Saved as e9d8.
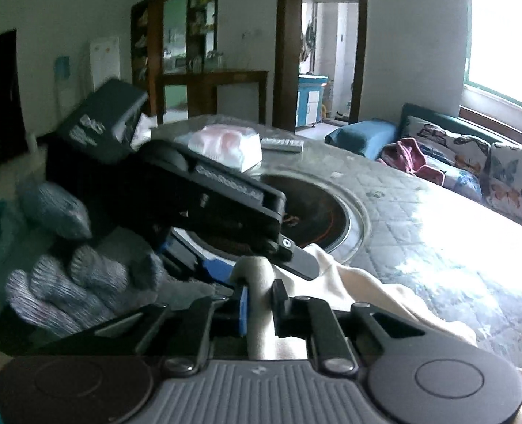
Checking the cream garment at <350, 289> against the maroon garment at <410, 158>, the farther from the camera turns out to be the maroon garment.
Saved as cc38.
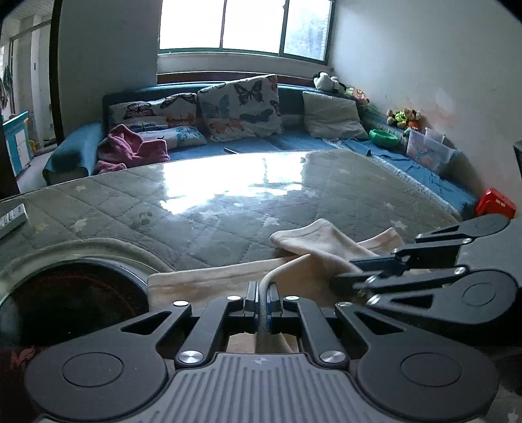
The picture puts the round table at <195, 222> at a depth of 282 mm.
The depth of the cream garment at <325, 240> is 252 mm.
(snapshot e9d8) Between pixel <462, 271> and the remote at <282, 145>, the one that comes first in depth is pixel <462, 271>.
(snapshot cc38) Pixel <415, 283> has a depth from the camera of 118 mm.
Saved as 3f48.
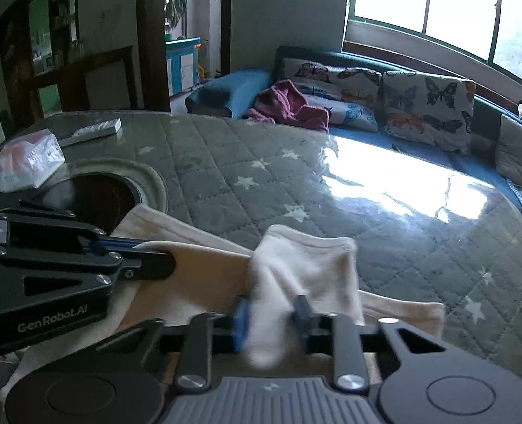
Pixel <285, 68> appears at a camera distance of 1517 mm.
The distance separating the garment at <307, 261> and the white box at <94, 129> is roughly 457 mm.
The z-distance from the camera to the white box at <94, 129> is 420 mm.
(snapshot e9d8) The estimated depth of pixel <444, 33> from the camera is 1246 mm.
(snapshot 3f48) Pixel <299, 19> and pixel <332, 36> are 238 mm apart.
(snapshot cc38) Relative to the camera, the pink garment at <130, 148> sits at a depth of 1117 mm.
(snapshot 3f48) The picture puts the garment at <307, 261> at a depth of 175 mm.
